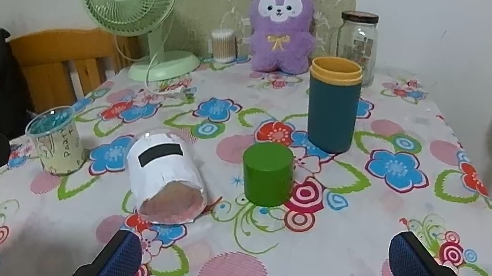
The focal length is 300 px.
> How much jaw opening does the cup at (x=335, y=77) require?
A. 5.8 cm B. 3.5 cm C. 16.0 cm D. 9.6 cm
A
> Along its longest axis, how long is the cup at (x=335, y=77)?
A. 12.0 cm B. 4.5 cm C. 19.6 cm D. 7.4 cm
A
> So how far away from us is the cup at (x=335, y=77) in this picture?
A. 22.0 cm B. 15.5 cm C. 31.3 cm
C
